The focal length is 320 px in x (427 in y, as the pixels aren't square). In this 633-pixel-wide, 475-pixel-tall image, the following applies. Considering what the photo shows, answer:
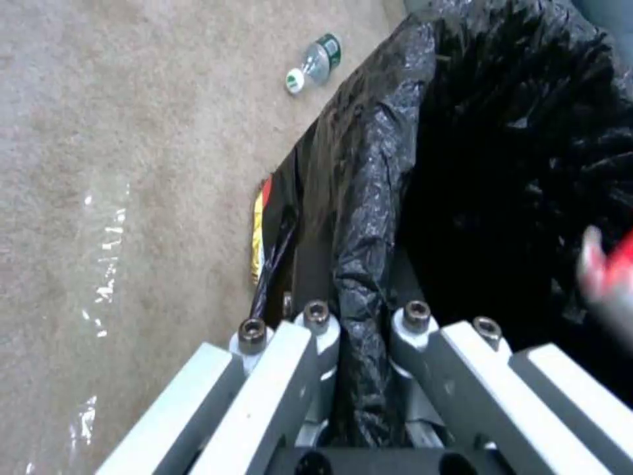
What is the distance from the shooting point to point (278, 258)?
6.41 inches

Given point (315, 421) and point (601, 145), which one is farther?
point (601, 145)

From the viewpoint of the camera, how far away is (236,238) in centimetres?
45.9

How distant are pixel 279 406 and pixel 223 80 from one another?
0.571 m

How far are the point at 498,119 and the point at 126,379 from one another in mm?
373

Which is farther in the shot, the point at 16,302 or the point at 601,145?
the point at 16,302

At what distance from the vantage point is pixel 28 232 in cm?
33.6

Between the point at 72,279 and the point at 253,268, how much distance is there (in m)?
0.205

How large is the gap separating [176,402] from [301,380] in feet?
0.091

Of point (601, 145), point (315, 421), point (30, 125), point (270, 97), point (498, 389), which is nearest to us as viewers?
point (498, 389)

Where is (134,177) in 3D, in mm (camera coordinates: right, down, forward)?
(-239, -58, 417)

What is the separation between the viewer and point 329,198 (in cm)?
12.9

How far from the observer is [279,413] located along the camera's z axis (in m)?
0.067

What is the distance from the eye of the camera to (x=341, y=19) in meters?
0.880

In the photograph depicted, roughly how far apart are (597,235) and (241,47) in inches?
23.66

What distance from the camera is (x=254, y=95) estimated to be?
1.938 ft

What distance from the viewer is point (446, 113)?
171mm

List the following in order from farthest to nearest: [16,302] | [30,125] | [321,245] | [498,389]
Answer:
[30,125] > [16,302] > [321,245] > [498,389]

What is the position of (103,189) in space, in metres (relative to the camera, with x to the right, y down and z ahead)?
(-0.262, -0.043, 0.391)

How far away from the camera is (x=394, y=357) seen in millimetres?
93

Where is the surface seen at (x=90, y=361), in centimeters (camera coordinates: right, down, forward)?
(-23.0, 9.5, 32.1)

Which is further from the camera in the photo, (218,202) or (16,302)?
(218,202)

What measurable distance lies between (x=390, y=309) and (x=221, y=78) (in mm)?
550
